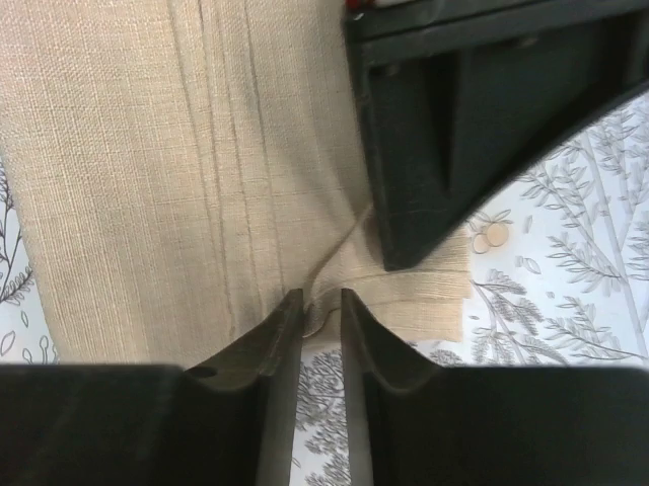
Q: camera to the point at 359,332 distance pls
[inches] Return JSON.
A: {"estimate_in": 3.9}
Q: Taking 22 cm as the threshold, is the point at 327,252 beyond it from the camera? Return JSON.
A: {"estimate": false}
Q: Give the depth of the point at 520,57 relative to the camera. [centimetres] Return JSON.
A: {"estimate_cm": 9.1}
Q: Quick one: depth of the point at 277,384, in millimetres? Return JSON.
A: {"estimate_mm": 74}
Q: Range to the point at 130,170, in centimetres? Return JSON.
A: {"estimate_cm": 14.7}
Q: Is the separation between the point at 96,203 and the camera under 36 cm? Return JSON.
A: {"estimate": true}
